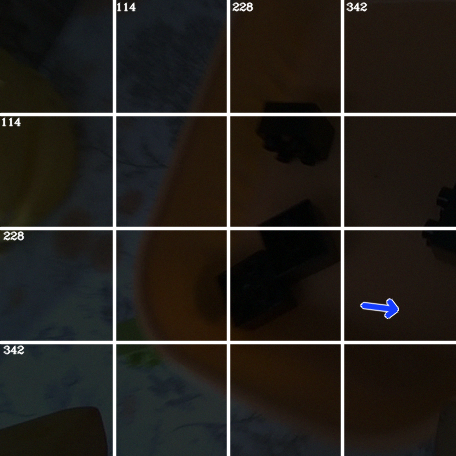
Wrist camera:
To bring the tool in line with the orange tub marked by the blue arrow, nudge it right.
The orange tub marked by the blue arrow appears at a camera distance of 23 cm.
